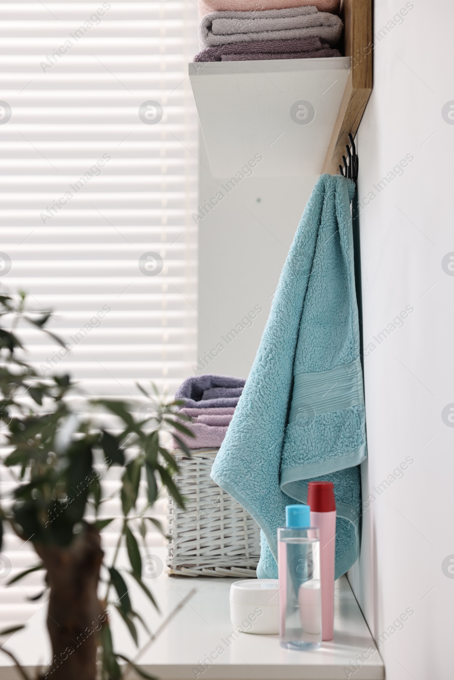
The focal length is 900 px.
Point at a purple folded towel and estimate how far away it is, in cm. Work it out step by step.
Location: (260, 48)
Opposite edges: (195, 55), (326, 43)
Apparent size = √((326 − 195)² + (55 − 43)²) = 132 px
Physical size ≈ 18.6 cm
Depth = focal length × physical size / apparent size = 900 × 18.6 / 132 = 126.8 cm
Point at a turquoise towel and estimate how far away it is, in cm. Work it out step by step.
Location: (304, 387)
Opposite edges: (273, 577), (331, 177)
Apparent size = √((331 − 273)² + (577 − 177)²) = 404 px
Physical size ≈ 56.5 cm
Depth = focal length × physical size / apparent size = 900 × 56.5 / 404 = 125.9 cm
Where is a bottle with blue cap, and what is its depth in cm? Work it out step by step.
Location: (299, 580)
Opposite edges: (297, 506), (301, 648)
Apparent size = √((301 − 297)² + (648 − 506)²) = 142 px
Physical size ≈ 17.1 cm
Depth = focal length × physical size / apparent size = 900 × 17.1 / 142 = 108.4 cm
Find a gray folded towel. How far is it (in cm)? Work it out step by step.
Location: (268, 26)
Opposite edges: (199, 28), (342, 23)
Apparent size = √((342 − 199)² + (28 − 23)²) = 143 px
Physical size ≈ 20.4 cm
Depth = focal length × physical size / apparent size = 900 × 20.4 / 143 = 128.4 cm
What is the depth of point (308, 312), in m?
1.297
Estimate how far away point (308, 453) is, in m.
1.232
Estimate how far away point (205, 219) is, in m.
1.860
